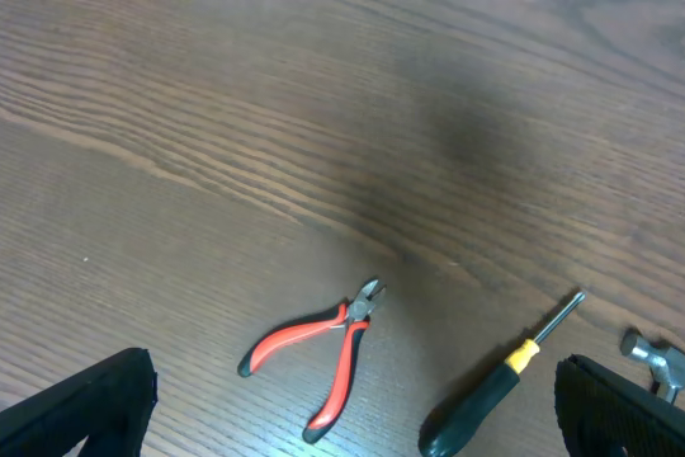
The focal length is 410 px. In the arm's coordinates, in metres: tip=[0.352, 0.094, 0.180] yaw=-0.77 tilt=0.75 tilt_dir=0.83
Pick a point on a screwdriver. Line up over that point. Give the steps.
Screwdriver: pixel (445, 436)
Going straight down, the gripper lands at: (362, 360)
Gap right in the picture ~ 0.052 m
Gap up in the picture ~ -0.043 m
Picture right, in the arm's axes = (cos(yaw), sin(yaw)) = (cos(-0.77), sin(-0.77)) = (0.718, -0.696)
Picture up, in the arm's axes = (-sin(yaw), cos(yaw)) = (0.696, 0.718)
Move = gap right * picture right + gap up * picture up = 0.052 * (0.718, -0.696) + (-0.043) * (0.696, 0.718) = (0.007, -0.067) m
Goal = tip + move = (0.352, 0.094) + (0.007, -0.067) = (0.359, 0.027) m
Distance to move = sqrt(0.007**2 + (-0.067)**2) = 0.067 m
Lined up before the move (within 0.02 m)? 0.067 >= 0.02, so no
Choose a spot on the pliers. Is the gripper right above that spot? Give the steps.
Pliers: pixel (346, 316)
Going straight down, the gripper lands at: (362, 360)
Gap right in the picture ~ -0.011 m
Gap up in the picture ~ 0.028 m
Picture right, in the arm's axes = (cos(yaw), sin(yaw)) = (cos(-0.77), sin(-0.77)) = (0.718, -0.696)
Picture up, in the arm's axes = (-sin(yaw), cos(yaw)) = (0.696, 0.718)
Move = gap right * picture right + gap up * picture up = -0.011 * (0.718, -0.696) + 0.028 * (0.696, 0.718) = (0.012, 0.028) m
Goal = tip + move = (0.352, 0.094) + (0.012, 0.028) = (0.364, 0.122) m
Distance to move = sqrt(0.012**2 + 0.028**2) = 0.030 m
Lined up (within 0.02 m)? 0.030 >= 0.02, so no
